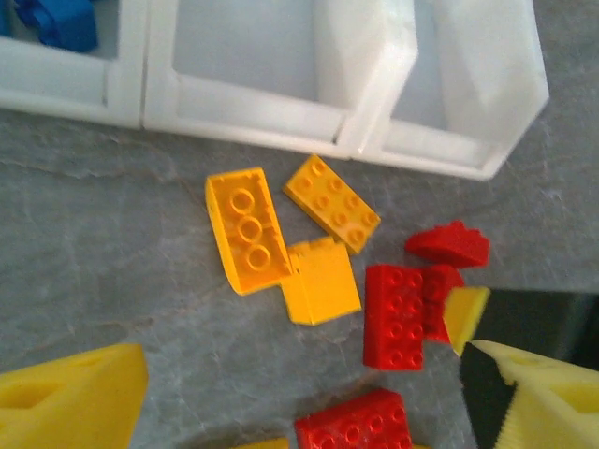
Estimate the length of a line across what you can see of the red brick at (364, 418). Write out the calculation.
True span ~ 6.1 cm
Endpoints: (301, 418), (406, 418)
Apparent span = 406 - 301 = 105 px
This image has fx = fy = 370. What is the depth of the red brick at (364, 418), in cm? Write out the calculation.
Depth = focal length * true span / apparent span = 370 * 6.1 / 105 = 21.5 cm
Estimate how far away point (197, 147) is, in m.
0.218
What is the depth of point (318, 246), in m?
0.205
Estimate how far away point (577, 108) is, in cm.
39.8
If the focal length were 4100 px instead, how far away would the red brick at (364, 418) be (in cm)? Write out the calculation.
Depth = focal length * true span / apparent span = 4100 * 6.1 / 105 = 238.2 cm
